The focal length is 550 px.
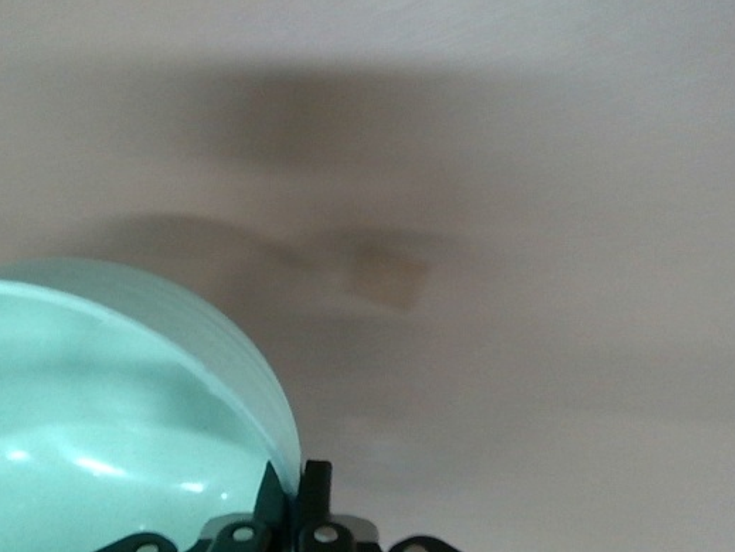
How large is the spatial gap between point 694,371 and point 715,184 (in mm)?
80

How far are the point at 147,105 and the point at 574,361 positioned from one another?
0.652 feet

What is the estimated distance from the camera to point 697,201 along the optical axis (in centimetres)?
20.6

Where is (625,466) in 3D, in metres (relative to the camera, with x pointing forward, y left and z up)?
(0.255, -0.118, -0.088)

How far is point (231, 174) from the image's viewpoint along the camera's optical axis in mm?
209

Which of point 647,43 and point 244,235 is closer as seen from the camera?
point 647,43

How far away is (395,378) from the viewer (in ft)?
0.79

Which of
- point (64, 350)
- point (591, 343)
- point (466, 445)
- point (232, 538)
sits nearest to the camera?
point (232, 538)

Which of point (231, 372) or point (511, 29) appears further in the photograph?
point (511, 29)

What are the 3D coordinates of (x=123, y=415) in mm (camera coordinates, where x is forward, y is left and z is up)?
(186, 86, -49)

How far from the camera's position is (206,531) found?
0.394ft

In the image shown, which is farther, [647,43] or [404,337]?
[404,337]

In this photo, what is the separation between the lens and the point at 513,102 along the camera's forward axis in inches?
7.69

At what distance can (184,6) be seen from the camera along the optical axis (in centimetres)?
18.7

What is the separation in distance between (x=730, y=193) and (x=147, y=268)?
0.742 feet

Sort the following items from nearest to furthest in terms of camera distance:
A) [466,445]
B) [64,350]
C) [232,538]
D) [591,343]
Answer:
[232,538] < [64,350] < [591,343] < [466,445]

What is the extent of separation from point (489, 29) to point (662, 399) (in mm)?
169

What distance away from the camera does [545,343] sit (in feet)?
0.76

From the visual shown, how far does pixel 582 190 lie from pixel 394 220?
0.229 feet

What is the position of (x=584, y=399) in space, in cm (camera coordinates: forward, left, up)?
(24.1, -9.4, -5.4)

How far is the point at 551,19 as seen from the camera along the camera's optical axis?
0.18 m

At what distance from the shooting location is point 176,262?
0.738 feet
